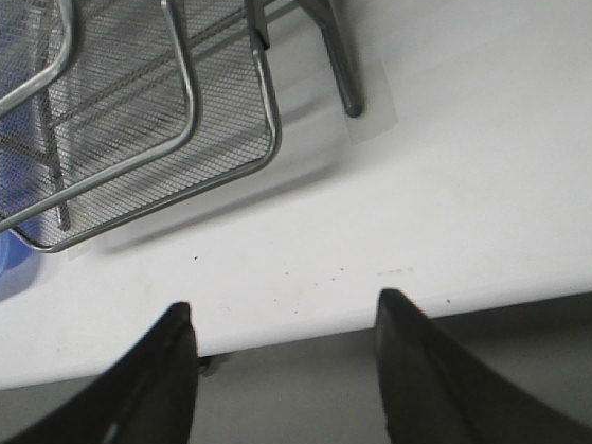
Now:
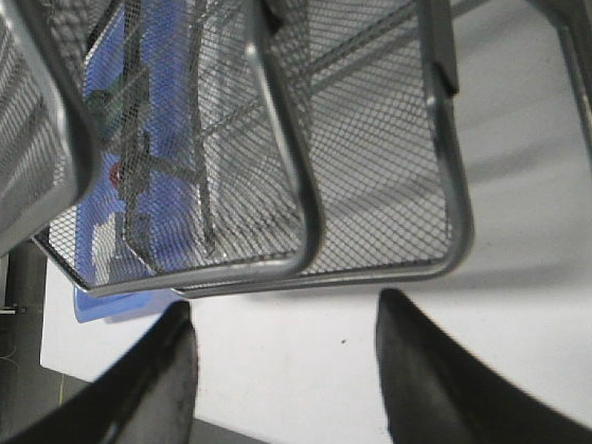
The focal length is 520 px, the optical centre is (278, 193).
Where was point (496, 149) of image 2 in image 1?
[291, 104]
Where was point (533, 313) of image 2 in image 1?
[318, 197]
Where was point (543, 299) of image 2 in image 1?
[323, 187]
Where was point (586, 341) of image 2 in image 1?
[346, 204]
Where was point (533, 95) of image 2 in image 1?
[310, 70]
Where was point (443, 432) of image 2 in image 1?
on the gripper
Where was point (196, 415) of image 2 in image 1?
[55, 374]
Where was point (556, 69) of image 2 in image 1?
[321, 53]
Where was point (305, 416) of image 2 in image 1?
hidden
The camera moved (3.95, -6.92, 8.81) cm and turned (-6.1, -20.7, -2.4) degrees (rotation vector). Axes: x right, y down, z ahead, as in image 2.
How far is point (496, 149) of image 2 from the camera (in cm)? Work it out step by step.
In image 1: (291, 104)
Lens distortion: small
With the camera's turn undone = (291, 104) rotated by (6.1, 20.7, 2.4) degrees = (498, 40)
Parallax in y = 40 - 149 = -109 px
Pixels from centre = 40 - 193 = -153 px
Depth = (focal length · move down - pixels from centre · move ahead) / parallax = (520 · (-6.92) - (-153) · 8.81) / (-109) = (-3598.4 - (-1347.93)) / (-109) = -2250.47 / (-109) = 20.6 cm
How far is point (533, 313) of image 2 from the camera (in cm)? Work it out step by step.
In image 1: (318, 197)
Lens distortion: small
With the camera's turn undone = (318, 197) rotated by (6.1, 20.7, 2.4) degrees = (523, 145)
Parallax in y = 145 - 313 = -168 px
Pixels from centre = 145 - 193 = -48 px
Depth = (focal length · move down - pixels from centre · move ahead) / parallax = (520 · (-6.92) - (-48) · 8.81) / (-168) = (-3598.4 - (-422.88)) / (-168) = -3175.52 / (-168) = 18.9 cm
